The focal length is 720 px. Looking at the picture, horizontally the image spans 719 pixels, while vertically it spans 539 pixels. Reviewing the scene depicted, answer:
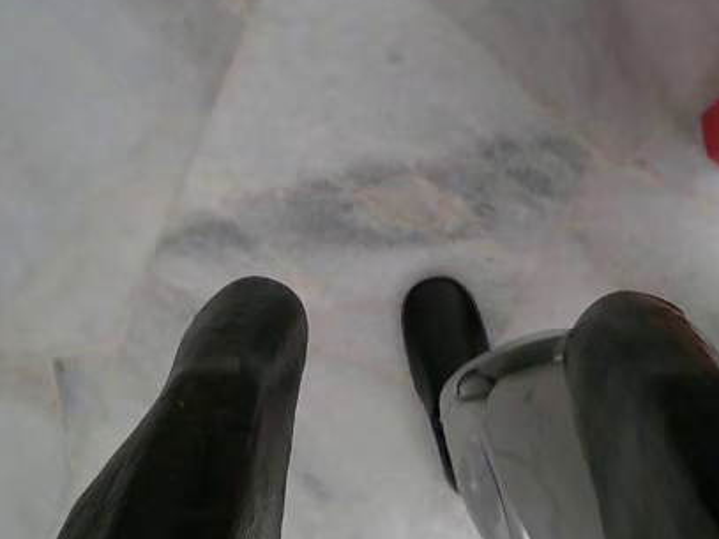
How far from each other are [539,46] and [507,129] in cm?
7.6

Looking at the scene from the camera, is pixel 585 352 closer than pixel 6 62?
Yes

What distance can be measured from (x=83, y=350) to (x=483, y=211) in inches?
15.55

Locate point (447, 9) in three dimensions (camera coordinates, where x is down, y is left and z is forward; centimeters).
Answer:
(-22.6, -7.8, 63.3)

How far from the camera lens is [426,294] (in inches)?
25.03

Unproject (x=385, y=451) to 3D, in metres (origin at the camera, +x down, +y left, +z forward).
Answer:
(0.168, -0.025, 0.656)

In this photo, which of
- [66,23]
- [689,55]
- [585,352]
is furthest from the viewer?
[66,23]

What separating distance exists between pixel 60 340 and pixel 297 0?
383mm

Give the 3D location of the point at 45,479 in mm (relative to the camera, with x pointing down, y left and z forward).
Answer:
(204, 303, 698)

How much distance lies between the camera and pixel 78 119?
0.677 meters

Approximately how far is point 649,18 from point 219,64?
14.83 inches

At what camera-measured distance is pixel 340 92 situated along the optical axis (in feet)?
2.121

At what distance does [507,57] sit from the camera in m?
0.628

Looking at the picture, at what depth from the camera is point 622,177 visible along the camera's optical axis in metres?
0.620

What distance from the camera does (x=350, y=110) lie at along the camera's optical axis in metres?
0.646

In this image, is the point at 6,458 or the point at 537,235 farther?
the point at 6,458

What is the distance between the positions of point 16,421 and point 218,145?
0.330 metres

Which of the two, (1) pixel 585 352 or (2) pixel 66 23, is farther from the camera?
(2) pixel 66 23

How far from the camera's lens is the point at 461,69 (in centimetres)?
63.3

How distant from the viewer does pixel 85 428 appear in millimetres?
690

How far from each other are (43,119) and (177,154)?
0.132 m

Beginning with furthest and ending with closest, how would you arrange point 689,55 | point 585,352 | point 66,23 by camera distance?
point 66,23 → point 689,55 → point 585,352

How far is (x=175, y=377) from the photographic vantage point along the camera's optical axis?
81 mm
